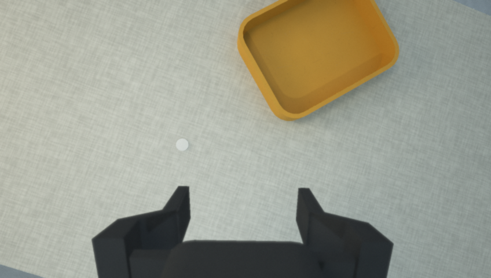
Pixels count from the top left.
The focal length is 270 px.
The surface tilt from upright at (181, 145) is 90 degrees.
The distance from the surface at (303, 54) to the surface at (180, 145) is 262 millimetres.
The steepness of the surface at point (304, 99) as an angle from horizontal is 0 degrees.
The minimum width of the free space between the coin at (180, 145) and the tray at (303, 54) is 149 millimetres.
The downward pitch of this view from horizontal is 84 degrees.
